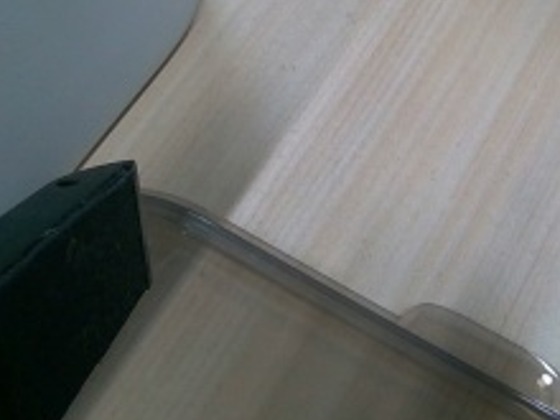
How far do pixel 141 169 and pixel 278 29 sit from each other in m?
0.06

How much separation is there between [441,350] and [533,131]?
6.8 cm

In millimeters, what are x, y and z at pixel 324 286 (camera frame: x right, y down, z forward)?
(12, 20, 146)

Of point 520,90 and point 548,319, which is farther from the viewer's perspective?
point 520,90

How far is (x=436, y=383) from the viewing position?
13.5cm

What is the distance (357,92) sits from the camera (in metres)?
0.16

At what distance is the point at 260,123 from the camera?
16.3 cm

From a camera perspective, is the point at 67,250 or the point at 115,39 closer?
the point at 67,250

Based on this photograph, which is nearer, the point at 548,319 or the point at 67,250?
the point at 67,250

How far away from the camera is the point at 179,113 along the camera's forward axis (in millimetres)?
168

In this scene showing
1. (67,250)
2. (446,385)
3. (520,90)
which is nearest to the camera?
(67,250)

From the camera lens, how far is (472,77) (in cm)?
15.9

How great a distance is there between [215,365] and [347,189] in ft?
0.19

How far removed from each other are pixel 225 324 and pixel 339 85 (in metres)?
0.07

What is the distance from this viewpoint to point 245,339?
145mm

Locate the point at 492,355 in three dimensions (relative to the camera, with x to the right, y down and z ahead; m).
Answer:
(0.054, 0.037, 0.135)

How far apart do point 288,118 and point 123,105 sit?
0.05 metres

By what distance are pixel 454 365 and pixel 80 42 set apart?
0.12m

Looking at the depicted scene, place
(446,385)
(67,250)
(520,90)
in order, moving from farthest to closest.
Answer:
(520,90), (446,385), (67,250)

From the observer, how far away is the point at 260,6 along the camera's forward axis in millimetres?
176

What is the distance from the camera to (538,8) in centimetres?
16.3

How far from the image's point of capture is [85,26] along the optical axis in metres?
0.13

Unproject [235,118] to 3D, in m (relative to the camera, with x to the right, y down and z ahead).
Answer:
(-0.012, -0.027, 0.165)
